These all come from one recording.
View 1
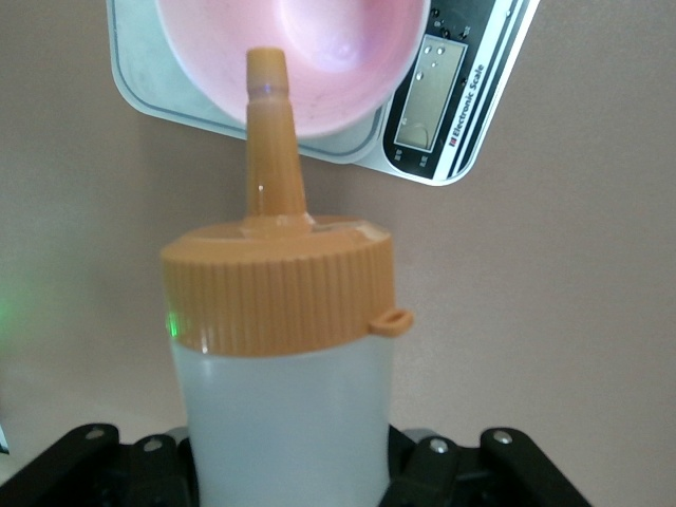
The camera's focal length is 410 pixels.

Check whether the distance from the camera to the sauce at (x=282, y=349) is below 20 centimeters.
Yes.

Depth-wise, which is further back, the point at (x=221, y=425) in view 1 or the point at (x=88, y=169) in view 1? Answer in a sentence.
Of the pair the point at (x=221, y=425) in view 1 and the point at (x=88, y=169) in view 1, the one farther out is the point at (x=88, y=169) in view 1.

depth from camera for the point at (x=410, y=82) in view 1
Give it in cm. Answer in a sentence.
The distance from the camera to the point at (x=410, y=82) in view 1 is 20.7 centimeters.

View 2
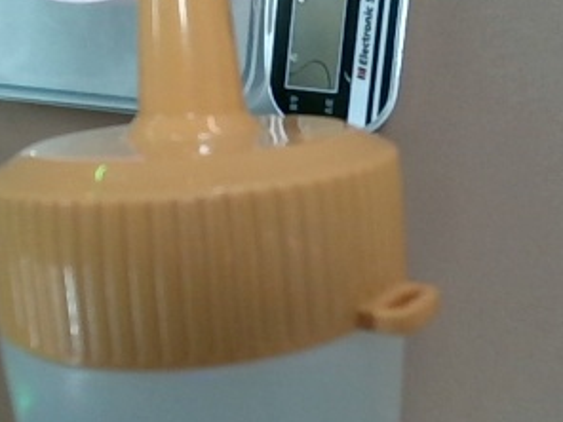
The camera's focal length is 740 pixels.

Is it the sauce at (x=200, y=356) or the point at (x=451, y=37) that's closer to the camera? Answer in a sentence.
Checking the sauce at (x=200, y=356) against the point at (x=451, y=37), the one with less depth is the sauce at (x=200, y=356).

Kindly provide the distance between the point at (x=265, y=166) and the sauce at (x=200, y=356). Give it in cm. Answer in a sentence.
The direct distance between the point at (x=265, y=166) and the sauce at (x=200, y=356) works out to 2.3 centimeters.

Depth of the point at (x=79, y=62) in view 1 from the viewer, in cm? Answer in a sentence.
The point at (x=79, y=62) in view 1 lies at roughly 25.5 centimeters from the camera.

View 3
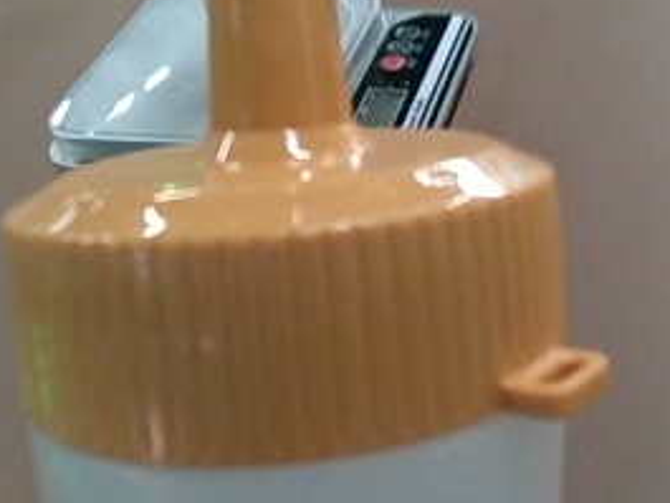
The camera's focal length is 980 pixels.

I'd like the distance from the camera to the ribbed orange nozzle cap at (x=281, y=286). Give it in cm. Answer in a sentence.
The distance from the camera to the ribbed orange nozzle cap at (x=281, y=286) is 8.3 centimeters.

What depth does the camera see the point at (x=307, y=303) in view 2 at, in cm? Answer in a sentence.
The point at (x=307, y=303) in view 2 sits 8.5 centimeters from the camera.

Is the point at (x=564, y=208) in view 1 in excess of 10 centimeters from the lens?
Yes.

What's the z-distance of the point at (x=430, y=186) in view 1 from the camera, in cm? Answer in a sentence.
Seen from the camera, the point at (x=430, y=186) in view 1 lies at a depth of 25.4 centimeters.

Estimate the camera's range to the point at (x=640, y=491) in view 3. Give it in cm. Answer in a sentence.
The distance from the camera to the point at (x=640, y=491) in view 3 is 33.1 centimeters.

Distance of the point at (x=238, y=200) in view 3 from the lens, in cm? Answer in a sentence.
Seen from the camera, the point at (x=238, y=200) in view 3 lies at a depth of 8.6 centimeters.

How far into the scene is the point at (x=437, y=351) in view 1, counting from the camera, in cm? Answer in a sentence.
By my estimate, the point at (x=437, y=351) in view 1 is 31.8 centimeters from the camera.

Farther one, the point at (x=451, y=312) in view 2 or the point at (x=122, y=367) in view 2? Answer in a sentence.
Of the pair the point at (x=451, y=312) in view 2 and the point at (x=122, y=367) in view 2, the one farther out is the point at (x=451, y=312) in view 2.

